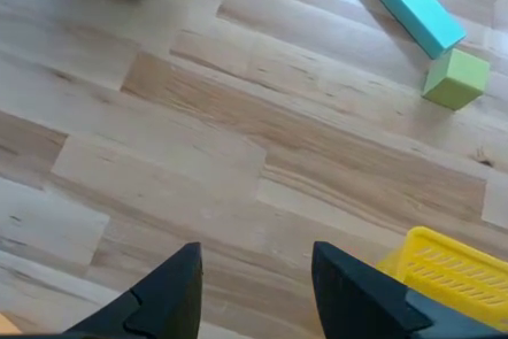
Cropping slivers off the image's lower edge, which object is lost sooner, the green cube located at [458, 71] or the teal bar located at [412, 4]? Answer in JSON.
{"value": "the green cube"}
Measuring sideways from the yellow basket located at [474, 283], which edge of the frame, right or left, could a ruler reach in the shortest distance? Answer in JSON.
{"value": "right"}
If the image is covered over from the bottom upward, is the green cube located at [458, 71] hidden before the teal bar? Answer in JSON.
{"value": "yes"}
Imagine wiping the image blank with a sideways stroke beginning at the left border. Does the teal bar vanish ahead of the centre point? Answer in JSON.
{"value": "no"}
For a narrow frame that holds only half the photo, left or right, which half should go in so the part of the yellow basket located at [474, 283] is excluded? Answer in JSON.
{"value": "left"}
